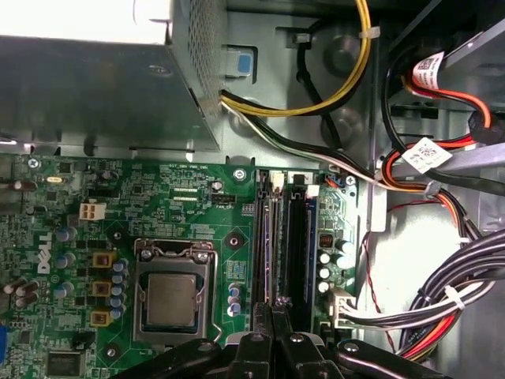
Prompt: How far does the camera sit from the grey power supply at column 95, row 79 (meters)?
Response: About 0.08 m.

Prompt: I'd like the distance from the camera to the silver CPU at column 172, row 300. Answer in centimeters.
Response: Estimated at 20 cm.

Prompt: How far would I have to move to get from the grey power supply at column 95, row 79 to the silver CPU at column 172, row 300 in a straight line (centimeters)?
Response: Looks like 15 cm.

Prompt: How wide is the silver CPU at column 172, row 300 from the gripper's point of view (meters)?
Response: It measures about 0.03 m.

